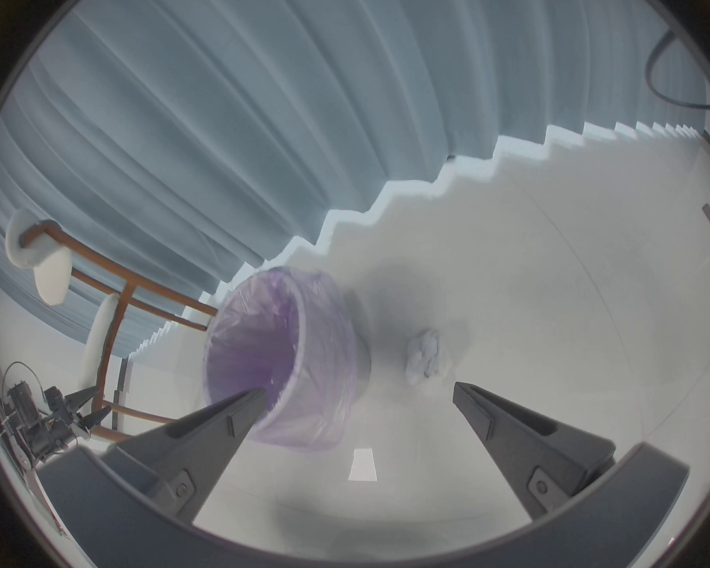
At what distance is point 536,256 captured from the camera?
1.046ft

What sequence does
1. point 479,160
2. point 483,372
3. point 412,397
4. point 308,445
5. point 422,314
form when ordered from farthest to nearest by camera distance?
point 479,160 > point 422,314 > point 412,397 > point 483,372 > point 308,445

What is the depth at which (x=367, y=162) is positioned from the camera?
49.1cm

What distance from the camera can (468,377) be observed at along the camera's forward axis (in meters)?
0.298

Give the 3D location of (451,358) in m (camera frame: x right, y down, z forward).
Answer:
(0.173, 0.133, 0.328)

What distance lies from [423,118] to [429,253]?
30.8 centimetres

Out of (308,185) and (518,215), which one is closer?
(518,215)

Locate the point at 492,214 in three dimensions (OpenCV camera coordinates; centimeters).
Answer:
(32.1, -16.4, 40.3)

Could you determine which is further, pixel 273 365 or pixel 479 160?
pixel 479 160

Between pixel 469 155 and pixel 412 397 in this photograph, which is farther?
pixel 469 155

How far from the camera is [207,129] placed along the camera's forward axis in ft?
0.986

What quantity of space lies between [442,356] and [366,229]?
0.400 metres

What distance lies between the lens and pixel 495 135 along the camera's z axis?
0.403 metres

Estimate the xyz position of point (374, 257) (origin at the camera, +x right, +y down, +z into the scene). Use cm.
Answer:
(5.0, -6.7, 50.9)

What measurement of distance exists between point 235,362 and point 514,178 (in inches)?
29.62

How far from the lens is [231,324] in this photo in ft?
1.029

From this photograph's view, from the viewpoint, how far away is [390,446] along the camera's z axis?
0.301 meters

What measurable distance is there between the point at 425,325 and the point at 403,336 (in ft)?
0.166

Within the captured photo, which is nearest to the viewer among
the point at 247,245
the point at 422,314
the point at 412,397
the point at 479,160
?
the point at 412,397

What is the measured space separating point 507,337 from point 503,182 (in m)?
0.396

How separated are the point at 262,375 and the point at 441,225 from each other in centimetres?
49.5

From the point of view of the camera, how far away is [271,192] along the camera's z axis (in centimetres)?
45.5

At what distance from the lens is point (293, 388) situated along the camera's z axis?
185mm
